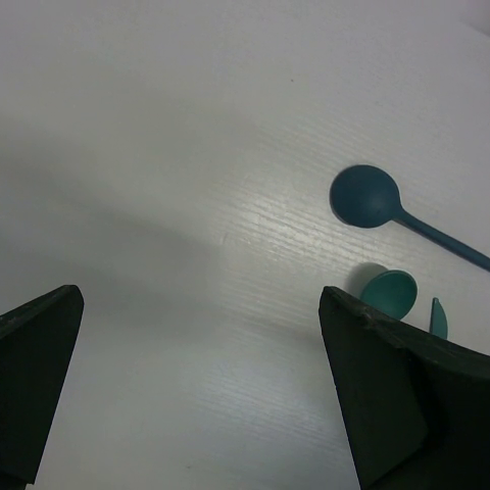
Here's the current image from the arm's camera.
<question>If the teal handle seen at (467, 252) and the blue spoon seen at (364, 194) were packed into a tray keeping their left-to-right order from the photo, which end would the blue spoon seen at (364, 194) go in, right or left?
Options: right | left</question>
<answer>left</answer>
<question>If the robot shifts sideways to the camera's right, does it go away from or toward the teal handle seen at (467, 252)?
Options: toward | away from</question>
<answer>toward</answer>
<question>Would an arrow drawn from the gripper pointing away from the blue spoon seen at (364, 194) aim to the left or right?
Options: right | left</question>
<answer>left</answer>
